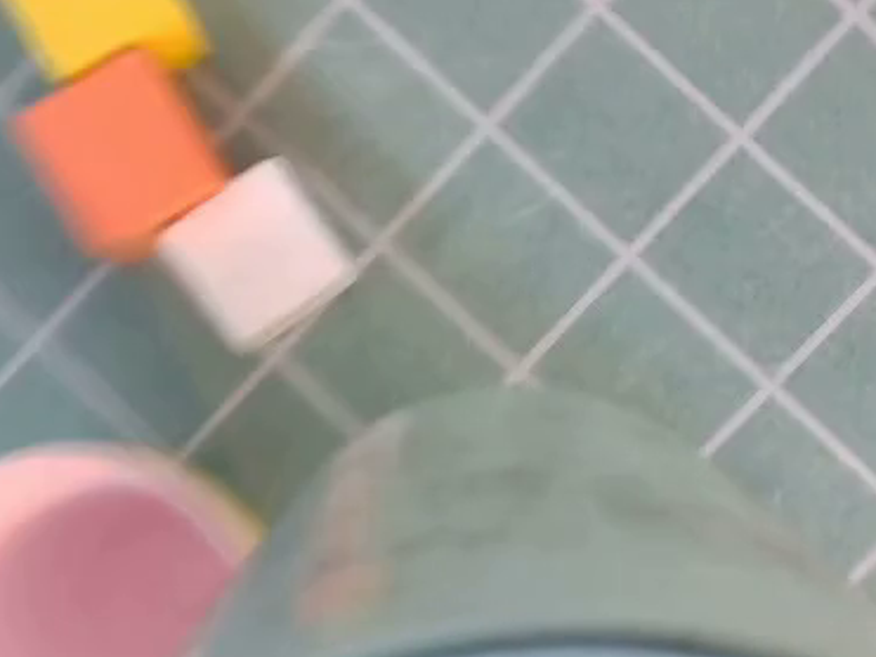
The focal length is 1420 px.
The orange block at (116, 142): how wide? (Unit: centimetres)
I'd estimate 3.9 cm.
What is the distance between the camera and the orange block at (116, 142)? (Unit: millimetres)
I'd estimate 346 mm.
